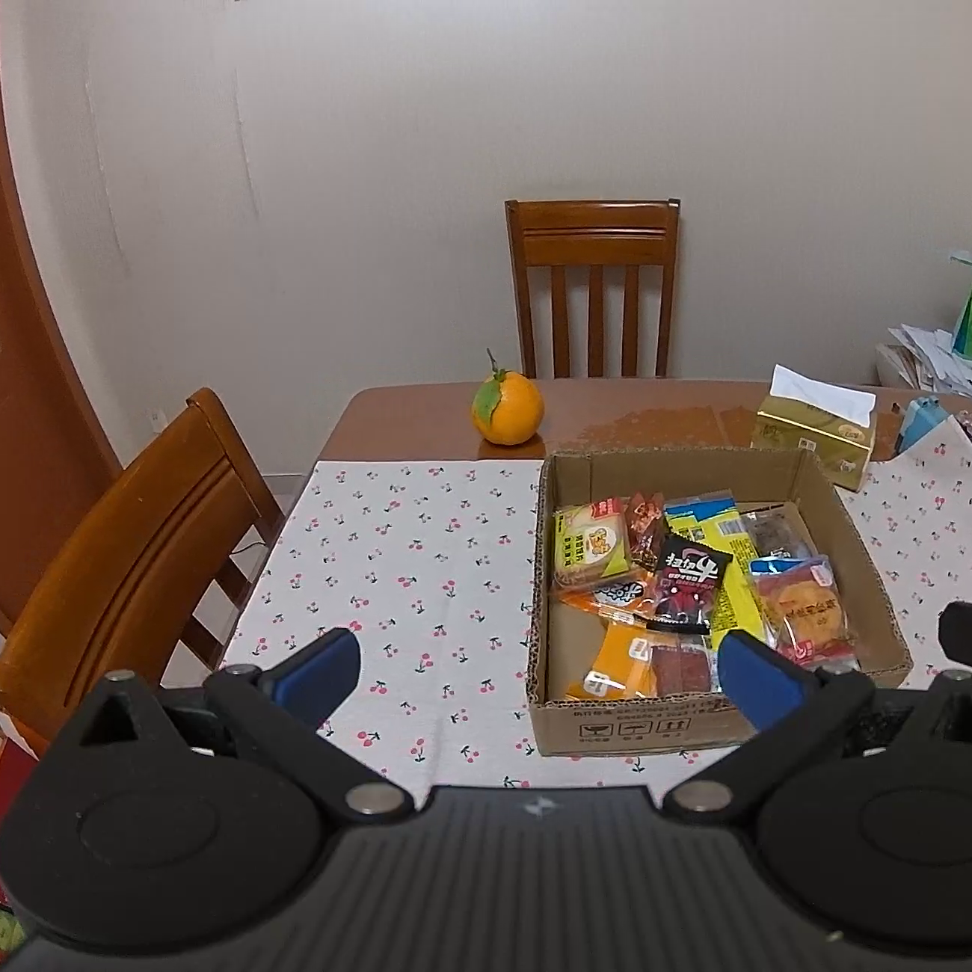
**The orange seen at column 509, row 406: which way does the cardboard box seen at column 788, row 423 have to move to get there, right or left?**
Left.

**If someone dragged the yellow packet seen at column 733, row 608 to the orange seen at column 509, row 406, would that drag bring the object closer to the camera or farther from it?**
Farther.

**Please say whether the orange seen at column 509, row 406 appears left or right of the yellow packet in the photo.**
Left.

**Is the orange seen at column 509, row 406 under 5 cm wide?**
No.

